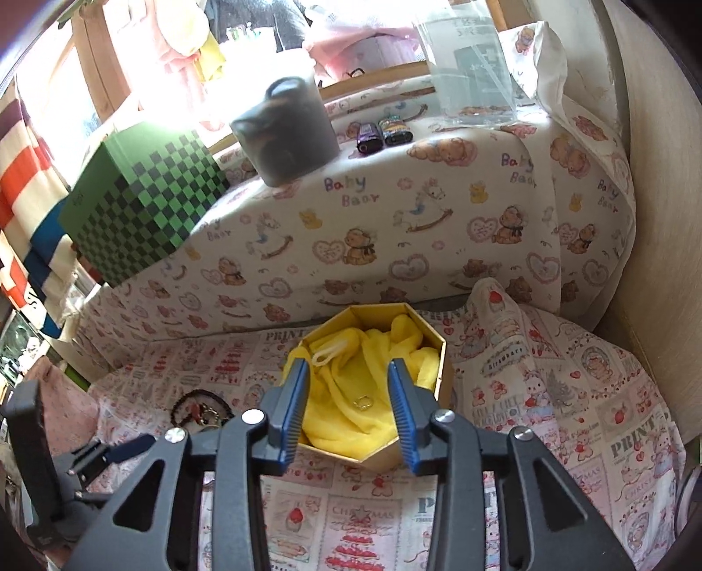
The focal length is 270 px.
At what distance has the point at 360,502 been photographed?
0.468 feet

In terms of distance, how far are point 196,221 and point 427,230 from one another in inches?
8.73

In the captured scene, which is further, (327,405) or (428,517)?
(327,405)

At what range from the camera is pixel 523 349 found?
15.5 centimetres

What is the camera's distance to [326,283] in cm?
25.3

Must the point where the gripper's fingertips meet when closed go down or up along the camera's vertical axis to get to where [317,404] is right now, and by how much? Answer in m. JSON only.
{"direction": "down", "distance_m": 0.045}

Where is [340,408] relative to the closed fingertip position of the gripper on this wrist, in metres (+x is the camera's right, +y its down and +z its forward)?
(-0.007, 0.044, 0.054)

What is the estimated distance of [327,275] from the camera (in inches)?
9.63

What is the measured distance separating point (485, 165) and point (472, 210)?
0.126ft

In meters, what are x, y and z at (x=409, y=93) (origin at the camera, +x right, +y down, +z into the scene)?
(0.062, -0.209, 0.213)

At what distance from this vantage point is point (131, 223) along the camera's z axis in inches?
7.16

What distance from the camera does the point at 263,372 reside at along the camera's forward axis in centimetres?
25.6

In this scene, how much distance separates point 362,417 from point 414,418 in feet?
0.337

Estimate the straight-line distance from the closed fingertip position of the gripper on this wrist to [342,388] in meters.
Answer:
0.080

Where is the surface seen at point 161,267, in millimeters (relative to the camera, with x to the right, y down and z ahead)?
(-216, -33, 253)

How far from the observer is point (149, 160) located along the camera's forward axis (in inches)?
6.78

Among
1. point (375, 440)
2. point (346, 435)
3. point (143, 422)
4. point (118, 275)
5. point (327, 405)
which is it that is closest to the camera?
point (375, 440)

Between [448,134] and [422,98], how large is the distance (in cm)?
10.0

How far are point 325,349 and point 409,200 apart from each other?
13.1 cm

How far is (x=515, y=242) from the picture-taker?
0.650 feet

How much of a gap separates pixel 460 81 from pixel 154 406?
49.5 cm

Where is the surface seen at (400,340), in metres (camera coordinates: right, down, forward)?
(0.039, 0.034, 0.202)

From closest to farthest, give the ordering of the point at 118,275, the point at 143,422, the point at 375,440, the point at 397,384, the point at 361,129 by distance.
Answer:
the point at 397,384
the point at 375,440
the point at 361,129
the point at 118,275
the point at 143,422

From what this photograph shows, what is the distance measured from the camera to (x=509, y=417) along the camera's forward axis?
14.3 centimetres

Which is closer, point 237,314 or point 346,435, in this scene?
point 346,435

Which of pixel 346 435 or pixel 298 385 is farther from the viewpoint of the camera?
pixel 346 435

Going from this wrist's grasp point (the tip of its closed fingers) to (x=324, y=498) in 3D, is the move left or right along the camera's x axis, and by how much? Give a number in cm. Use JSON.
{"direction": "left", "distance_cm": 1.9}
